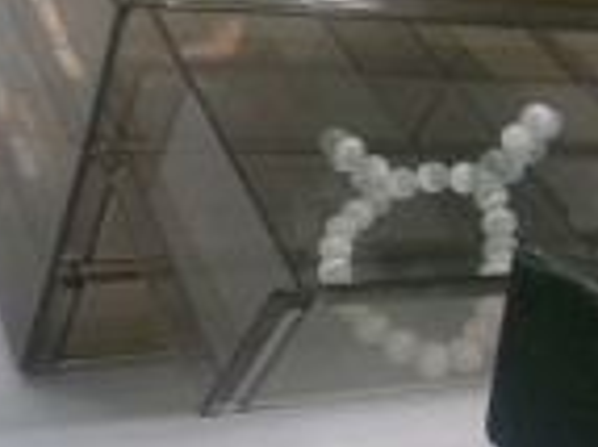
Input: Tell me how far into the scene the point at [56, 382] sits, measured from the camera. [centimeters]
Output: 22.0cm
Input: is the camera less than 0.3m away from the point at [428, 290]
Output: yes
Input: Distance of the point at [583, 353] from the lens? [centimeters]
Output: 9.4cm
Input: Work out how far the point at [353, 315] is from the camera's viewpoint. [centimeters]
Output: 13.3cm
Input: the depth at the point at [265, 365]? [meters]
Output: 0.135m
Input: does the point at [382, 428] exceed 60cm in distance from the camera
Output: no
